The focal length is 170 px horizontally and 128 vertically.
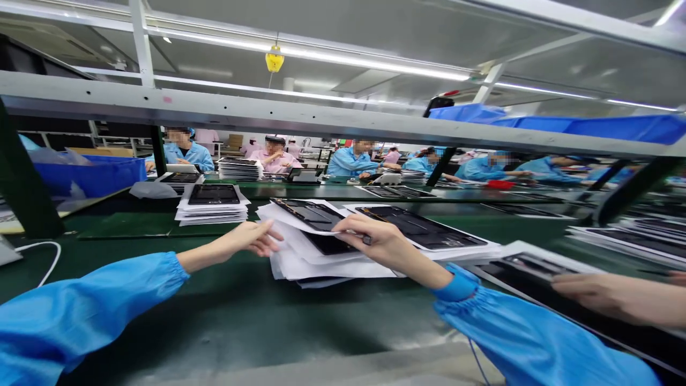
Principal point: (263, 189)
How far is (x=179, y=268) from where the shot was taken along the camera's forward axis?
22.3 centimetres

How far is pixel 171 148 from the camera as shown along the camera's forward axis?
1467mm

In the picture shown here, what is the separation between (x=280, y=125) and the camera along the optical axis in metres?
1.438

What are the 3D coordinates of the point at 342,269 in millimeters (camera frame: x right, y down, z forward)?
(139, 187, 299)

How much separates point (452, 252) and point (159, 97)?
2.385 feet

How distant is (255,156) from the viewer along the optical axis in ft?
4.908

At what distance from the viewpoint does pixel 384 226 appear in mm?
234

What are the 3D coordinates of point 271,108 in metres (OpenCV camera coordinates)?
(0.019, -0.235, 0.374)

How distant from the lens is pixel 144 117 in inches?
33.78

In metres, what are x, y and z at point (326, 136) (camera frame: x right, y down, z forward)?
(0.403, -0.445, 1.090)

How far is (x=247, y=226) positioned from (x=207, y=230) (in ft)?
0.862

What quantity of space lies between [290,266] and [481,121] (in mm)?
759

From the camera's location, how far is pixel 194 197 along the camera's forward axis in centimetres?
57.8

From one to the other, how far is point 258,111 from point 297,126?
1.311 meters

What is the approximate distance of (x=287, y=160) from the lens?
1.554m

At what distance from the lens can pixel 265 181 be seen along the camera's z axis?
1245 millimetres

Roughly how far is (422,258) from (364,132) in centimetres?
176.9
